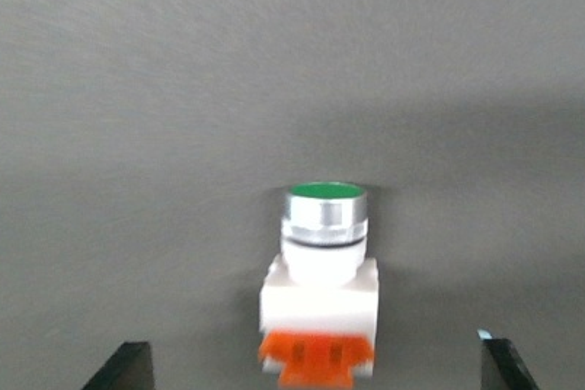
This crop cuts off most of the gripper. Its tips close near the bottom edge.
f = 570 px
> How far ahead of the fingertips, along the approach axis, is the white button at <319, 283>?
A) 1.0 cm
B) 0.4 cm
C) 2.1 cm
C) 2.1 cm
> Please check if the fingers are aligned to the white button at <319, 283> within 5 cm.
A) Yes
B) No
A) Yes
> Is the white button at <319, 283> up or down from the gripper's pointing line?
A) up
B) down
A) up
